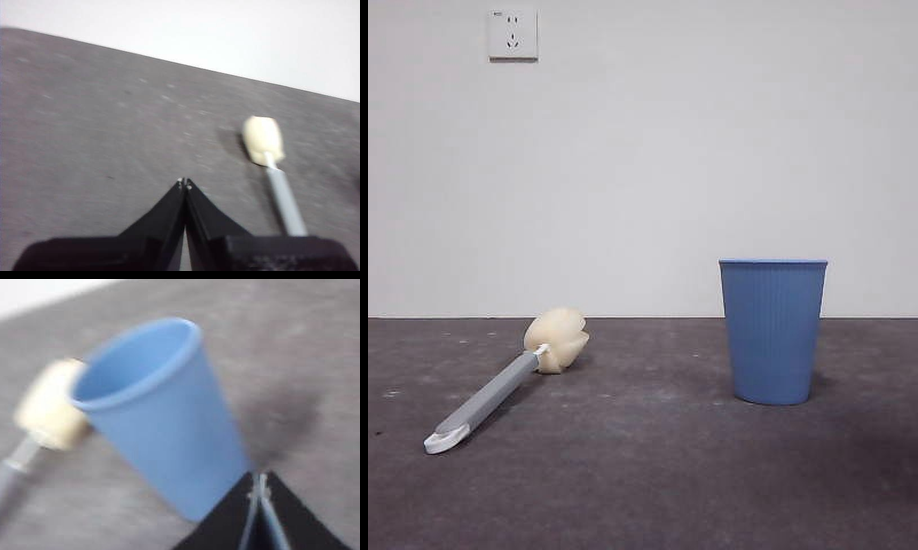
farther object (the cup at (x=161, y=414) | point (x=141, y=380)): Point (x=141, y=380).
camera-nearest of the brush at (x=6, y=467) and point (x=1, y=388): The brush at (x=6, y=467).
distance from camera to point (x=64, y=306): 921 millimetres.
estimated depth of point (x=79, y=312): 851 millimetres.
the brush at (x=6, y=467) to the cup at (x=161, y=414) dist: 247 millimetres.
point (x=182, y=487) distance to camera: 321 millimetres.
depth reading for point (x=169, y=333): 327 millimetres.
depth of point (x=99, y=316): 778 millimetres.
